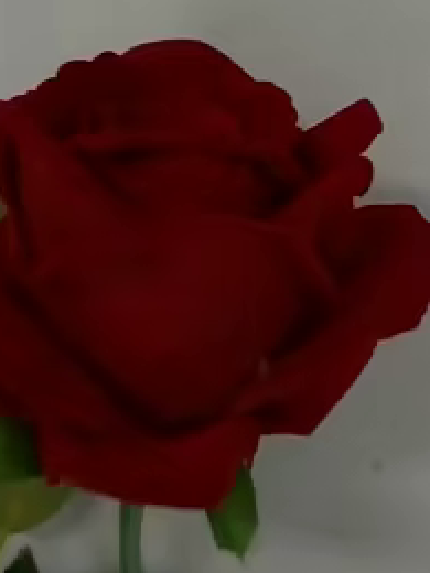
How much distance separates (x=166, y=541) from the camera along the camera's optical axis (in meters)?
0.203

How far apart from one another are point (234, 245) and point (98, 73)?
4.6 centimetres

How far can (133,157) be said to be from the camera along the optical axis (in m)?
0.129

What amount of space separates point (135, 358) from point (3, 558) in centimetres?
10.9

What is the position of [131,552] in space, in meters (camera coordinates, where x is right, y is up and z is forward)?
(-0.018, -0.057, 0.196)

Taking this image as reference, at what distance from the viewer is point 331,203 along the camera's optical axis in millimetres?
137

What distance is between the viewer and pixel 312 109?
184 mm

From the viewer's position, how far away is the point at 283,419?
0.140m

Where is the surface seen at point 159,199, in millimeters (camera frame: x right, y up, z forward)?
(-8, 13, 125)

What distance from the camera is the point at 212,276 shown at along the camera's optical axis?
122mm

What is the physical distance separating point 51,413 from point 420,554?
9.6 centimetres

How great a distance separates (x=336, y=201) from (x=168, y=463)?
4.8cm

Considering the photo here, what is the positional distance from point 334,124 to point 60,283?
0.058 metres

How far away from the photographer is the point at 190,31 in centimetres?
18.9

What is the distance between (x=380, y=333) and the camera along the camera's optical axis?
5.33 inches

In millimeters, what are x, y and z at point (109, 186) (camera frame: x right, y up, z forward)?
(-15, 15, 128)

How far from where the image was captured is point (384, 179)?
182 millimetres

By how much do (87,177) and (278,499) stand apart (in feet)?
0.323
